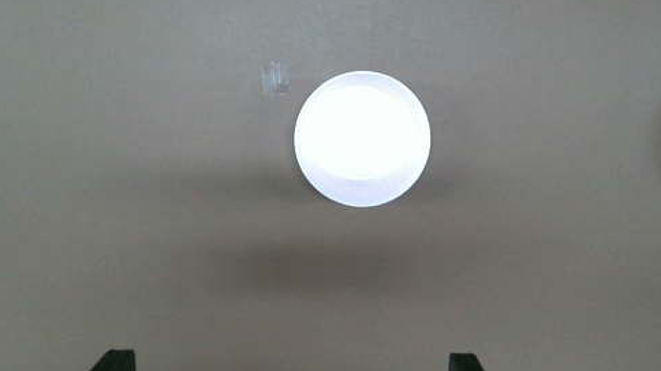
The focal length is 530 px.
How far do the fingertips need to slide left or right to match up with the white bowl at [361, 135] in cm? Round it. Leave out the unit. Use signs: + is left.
-4
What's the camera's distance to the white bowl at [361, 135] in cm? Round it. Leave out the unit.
51
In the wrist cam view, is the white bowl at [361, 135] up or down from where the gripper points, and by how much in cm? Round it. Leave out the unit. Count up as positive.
6
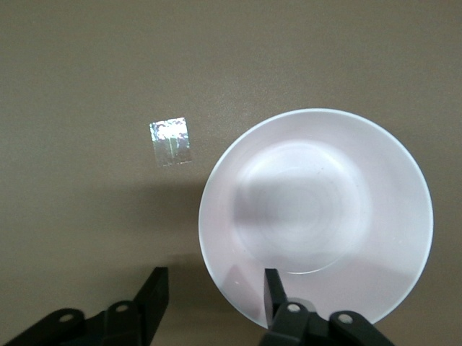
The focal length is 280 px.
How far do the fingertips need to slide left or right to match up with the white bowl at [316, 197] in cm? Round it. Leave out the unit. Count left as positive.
-7
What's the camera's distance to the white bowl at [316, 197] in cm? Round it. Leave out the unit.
18
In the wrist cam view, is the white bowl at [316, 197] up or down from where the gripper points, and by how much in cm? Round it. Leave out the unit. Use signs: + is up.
5
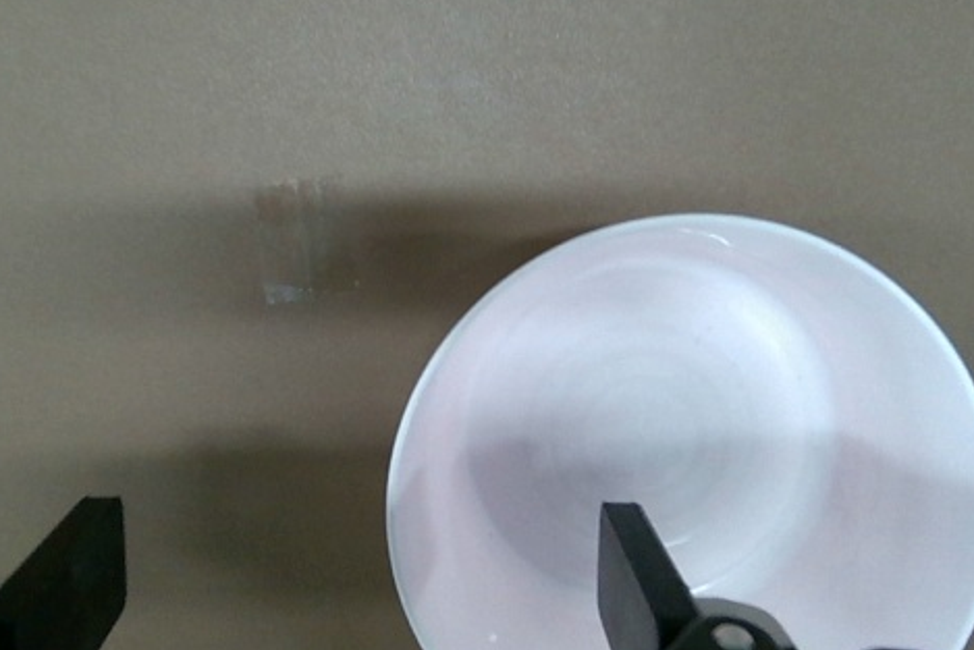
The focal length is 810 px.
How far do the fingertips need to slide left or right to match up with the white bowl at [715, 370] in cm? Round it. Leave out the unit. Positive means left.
-8
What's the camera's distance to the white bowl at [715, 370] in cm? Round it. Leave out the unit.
20
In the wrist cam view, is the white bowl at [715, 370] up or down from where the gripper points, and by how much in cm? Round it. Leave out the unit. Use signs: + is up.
2
